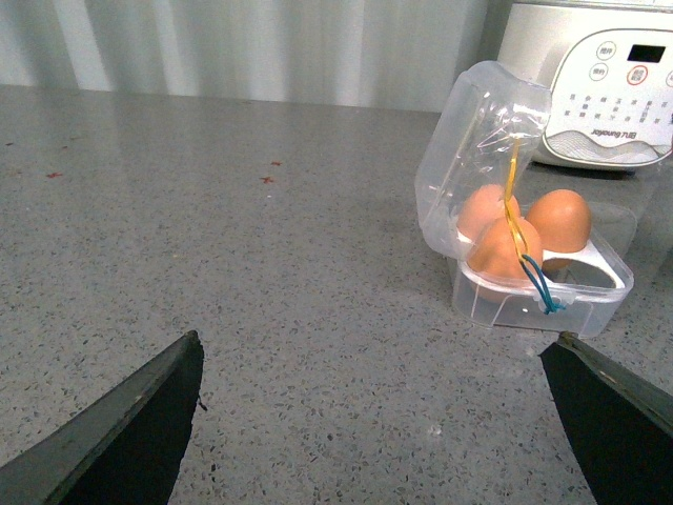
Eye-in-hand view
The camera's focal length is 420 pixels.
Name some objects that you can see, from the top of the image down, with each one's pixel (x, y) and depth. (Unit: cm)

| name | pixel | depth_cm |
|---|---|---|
| white kitchen appliance | [607, 66] | 42.5 |
| clear plastic container | [470, 147] | 20.8 |
| brown egg | [562, 218] | 27.4 |
| brown egg | [494, 253] | 24.3 |

